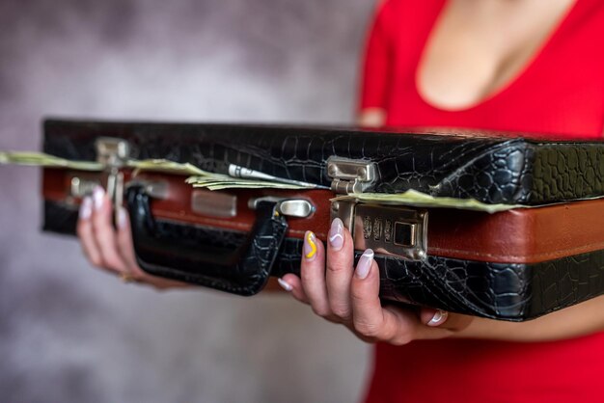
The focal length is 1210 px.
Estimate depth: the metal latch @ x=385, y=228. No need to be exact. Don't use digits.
Thirty-one inches.
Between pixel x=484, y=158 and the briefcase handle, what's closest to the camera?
Pixel x=484, y=158.
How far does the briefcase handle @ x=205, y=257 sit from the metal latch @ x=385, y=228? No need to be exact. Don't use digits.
Seven inches.
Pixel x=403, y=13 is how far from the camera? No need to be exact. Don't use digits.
Forty-seven inches.
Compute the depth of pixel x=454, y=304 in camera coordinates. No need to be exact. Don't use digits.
Thirty inches.
